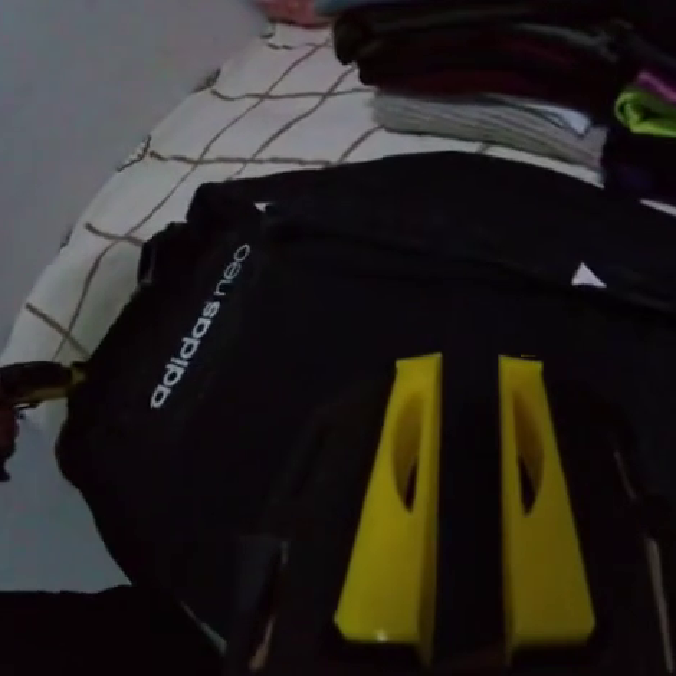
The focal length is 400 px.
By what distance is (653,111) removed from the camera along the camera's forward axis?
289mm

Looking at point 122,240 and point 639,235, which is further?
point 122,240

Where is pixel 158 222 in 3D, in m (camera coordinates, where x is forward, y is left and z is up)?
(0.759, 0.351, 0.225)

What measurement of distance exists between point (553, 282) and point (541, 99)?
255 mm

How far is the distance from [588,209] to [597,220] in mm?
15

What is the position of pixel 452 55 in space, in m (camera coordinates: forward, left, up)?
(0.405, -0.104, 0.333)

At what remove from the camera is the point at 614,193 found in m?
0.358

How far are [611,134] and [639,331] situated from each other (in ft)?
0.738

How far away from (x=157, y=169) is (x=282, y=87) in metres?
0.335

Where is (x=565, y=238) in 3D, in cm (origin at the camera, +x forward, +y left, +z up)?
(30.3, -18.6, 9.3)

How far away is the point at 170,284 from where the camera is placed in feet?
1.866

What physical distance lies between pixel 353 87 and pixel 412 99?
0.304 m

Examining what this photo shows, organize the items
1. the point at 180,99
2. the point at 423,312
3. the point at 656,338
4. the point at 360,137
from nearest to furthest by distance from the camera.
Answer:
the point at 656,338 < the point at 423,312 < the point at 360,137 < the point at 180,99

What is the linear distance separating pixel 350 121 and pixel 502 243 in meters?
0.473

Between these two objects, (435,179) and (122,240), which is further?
(122,240)

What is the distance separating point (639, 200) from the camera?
357 millimetres

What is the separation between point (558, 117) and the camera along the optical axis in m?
0.391

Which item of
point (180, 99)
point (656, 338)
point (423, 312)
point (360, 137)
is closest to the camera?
point (656, 338)

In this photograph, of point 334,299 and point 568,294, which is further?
point 334,299

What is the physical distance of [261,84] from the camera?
0.948 m

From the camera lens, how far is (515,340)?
310mm

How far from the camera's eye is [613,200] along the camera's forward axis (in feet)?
1.122

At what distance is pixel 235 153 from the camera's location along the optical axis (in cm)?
77.9
